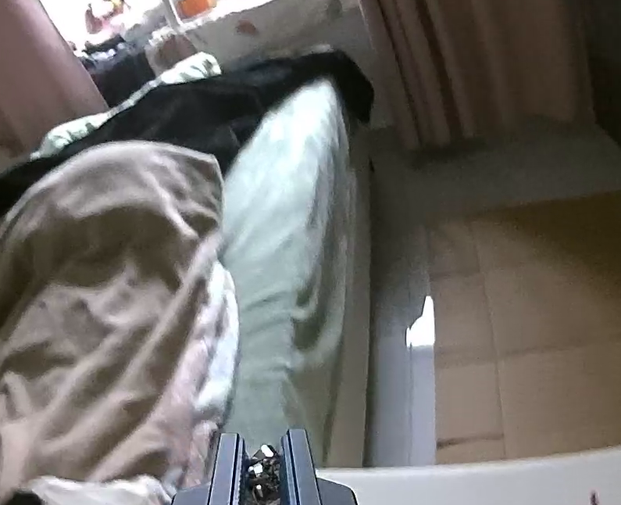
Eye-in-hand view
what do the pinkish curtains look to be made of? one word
Fabric
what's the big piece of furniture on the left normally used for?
Sleeping or resting on
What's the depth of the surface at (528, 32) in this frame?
123.2 cm.
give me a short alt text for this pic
A bed with a green sheet and rumpled brown and black covers beside a window in a curtained room.
